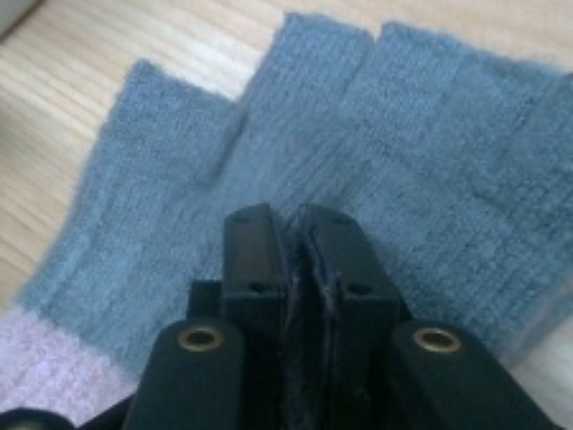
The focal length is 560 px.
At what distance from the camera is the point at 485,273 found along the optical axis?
3.85 inches

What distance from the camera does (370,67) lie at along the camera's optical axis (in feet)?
0.381

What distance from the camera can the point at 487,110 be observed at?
0.105 m

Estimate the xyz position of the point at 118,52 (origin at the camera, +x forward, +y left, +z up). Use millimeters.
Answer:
(191, 59, 57)

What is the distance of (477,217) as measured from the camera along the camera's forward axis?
0.099 metres

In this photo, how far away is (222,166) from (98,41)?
113 mm

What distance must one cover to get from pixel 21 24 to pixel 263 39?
94 mm

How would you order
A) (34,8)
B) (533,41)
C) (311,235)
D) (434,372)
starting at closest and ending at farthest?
(434,372), (311,235), (533,41), (34,8)

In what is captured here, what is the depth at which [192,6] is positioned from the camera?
0.197m

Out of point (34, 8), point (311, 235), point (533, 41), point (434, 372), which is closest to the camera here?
point (434, 372)

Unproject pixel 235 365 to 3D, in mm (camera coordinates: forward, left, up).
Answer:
(65, 6, -18)

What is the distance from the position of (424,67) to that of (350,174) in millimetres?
27

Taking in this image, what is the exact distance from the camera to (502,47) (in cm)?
17.8

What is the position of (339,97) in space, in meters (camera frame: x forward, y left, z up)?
(0.114, -0.010, 0.024)

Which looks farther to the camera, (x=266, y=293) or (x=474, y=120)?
(x=474, y=120)

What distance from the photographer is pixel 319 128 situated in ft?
0.362

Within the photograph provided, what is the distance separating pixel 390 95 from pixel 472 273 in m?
0.038

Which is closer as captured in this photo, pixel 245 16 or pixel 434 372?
pixel 434 372

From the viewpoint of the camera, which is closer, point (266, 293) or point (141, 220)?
point (266, 293)

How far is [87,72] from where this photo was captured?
0.616ft

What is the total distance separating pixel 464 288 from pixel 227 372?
0.167 feet

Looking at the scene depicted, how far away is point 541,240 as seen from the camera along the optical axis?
0.318 ft
